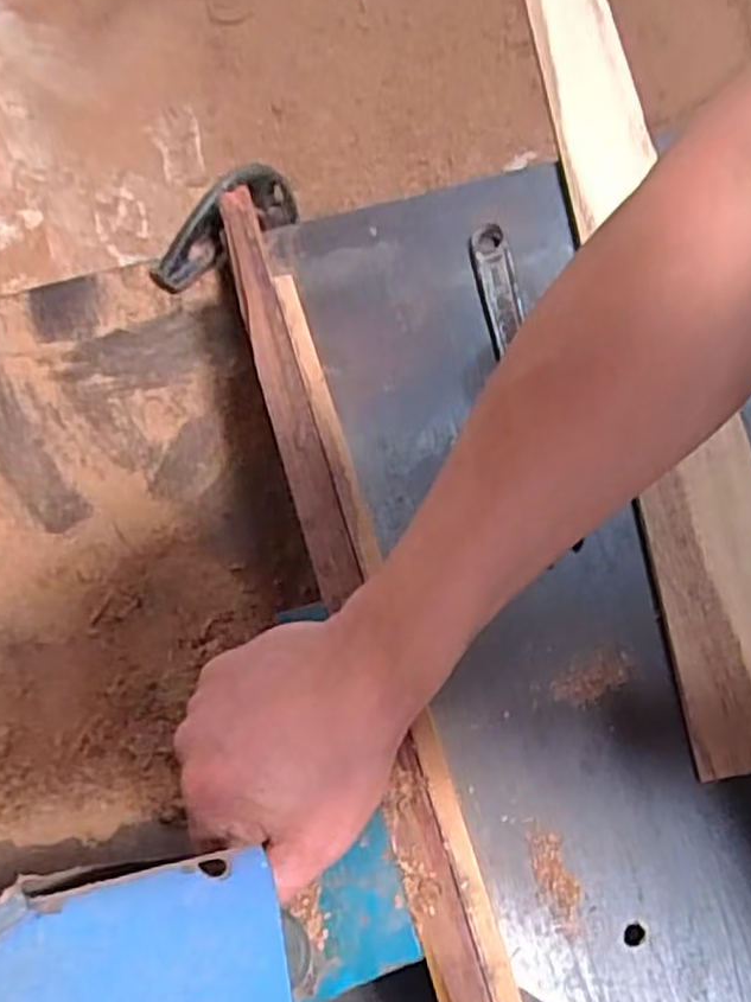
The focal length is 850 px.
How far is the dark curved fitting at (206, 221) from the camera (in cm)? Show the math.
Edge pixels: (149, 274), (291, 188)
Physical size ~ 11.6 cm
Apparent size = sqrt((291 - 149)**2 + (274 - 188)**2) = 166 px
Depth = focal length * physical size / apparent size = 850 * 11.6 / 166 = 59.4 cm
